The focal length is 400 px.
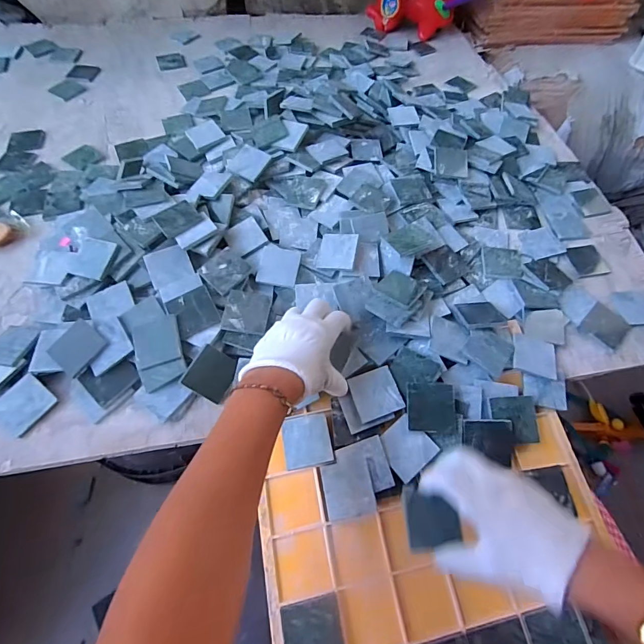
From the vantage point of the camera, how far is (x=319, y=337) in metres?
0.390

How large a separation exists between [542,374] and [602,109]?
0.784 m

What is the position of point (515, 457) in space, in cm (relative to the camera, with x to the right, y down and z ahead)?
(20.4, 14.0, 42.3)

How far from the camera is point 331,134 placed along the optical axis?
63.0 centimetres

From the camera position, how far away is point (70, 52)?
81.6 cm

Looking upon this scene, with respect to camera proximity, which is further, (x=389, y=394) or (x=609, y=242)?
(x=609, y=242)

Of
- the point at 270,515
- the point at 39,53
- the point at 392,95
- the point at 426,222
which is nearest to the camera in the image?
the point at 270,515

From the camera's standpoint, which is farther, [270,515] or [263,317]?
[263,317]

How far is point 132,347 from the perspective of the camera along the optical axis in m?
0.471

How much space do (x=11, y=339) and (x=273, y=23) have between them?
2.788ft

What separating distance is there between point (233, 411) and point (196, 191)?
36.3 centimetres

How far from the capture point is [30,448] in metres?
0.460

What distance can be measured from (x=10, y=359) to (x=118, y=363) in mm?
120

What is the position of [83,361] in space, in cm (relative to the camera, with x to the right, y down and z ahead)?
(-26.8, 4.2, 47.8)

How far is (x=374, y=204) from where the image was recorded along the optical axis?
54.0 cm

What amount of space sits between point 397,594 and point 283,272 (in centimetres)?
35.4

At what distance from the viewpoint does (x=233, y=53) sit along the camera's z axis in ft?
2.689

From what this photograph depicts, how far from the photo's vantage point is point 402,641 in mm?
371

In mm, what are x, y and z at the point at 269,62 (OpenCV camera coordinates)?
(-105, -537, 797)

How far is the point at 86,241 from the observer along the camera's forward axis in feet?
1.717

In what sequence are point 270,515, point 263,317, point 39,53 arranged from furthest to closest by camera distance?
point 39,53 > point 263,317 > point 270,515

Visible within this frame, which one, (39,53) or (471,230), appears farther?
(39,53)

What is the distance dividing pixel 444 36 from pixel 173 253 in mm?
852
